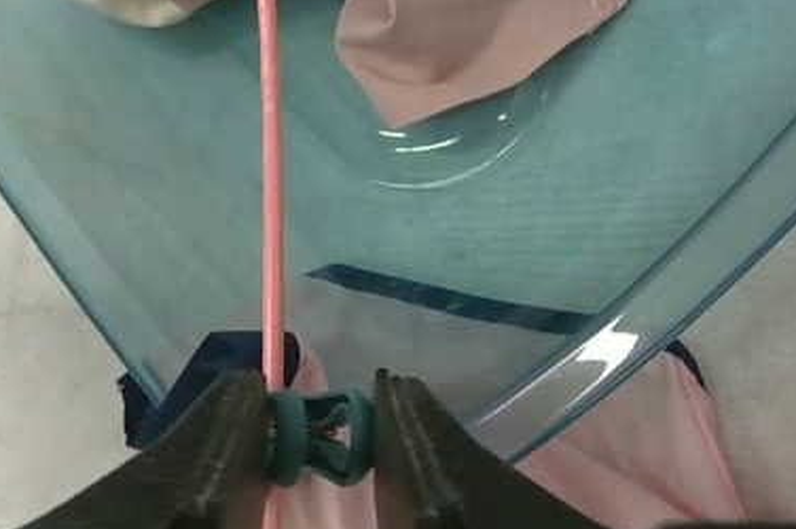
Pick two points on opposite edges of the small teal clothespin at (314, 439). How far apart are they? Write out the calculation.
Real size ≈ 1.5 cm
Endpoints: (274, 439), (369, 439)
Size in pixels = 369 - 274 = 95 px
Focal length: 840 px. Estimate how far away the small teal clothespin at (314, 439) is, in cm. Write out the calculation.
Distance = focal length * real size / size in pixels = 840 * 1.5 / 95 = 13.3 cm
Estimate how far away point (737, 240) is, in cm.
17.6
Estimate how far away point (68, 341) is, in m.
0.384
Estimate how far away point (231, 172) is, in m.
0.346
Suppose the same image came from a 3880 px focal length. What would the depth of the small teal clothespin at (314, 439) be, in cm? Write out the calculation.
Distance = focal length * real size / size in pixels = 3880 * 1.5 / 95 = 61.3 cm
